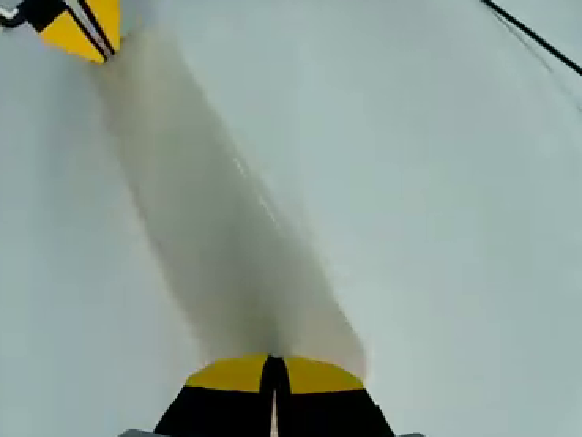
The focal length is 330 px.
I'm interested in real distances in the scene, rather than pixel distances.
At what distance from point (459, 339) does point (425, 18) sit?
10.22 inches

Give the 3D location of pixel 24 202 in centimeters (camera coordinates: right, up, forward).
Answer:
(-18.2, 0.9, 17.4)

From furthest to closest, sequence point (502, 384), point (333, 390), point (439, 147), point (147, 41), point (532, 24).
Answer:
point (532, 24) > point (147, 41) > point (439, 147) > point (502, 384) > point (333, 390)

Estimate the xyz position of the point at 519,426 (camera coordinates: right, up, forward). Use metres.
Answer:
(0.140, -0.127, 0.136)

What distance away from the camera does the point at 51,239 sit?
0.548 feet

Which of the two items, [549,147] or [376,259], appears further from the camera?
[549,147]

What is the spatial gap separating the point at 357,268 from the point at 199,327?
0.09 metres

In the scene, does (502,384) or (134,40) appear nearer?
(502,384)

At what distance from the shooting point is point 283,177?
0.18m

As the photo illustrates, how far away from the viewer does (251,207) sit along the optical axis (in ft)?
0.58

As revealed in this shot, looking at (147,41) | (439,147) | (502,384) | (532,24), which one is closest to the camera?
(502,384)

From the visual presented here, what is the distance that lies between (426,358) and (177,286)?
0.14 meters

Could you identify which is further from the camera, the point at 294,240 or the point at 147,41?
the point at 147,41

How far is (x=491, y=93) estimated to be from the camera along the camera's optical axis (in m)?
0.21

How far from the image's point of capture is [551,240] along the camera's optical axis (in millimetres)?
175

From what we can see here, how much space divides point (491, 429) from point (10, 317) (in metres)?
0.30

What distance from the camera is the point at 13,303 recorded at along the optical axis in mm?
152

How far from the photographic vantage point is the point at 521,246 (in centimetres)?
17.3

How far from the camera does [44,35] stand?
0.416 ft

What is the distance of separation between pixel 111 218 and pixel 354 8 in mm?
248

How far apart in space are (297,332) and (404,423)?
0.08 meters

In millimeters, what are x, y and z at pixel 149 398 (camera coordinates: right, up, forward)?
(-72, -93, 142)

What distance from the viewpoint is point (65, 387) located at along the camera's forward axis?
0.456 ft
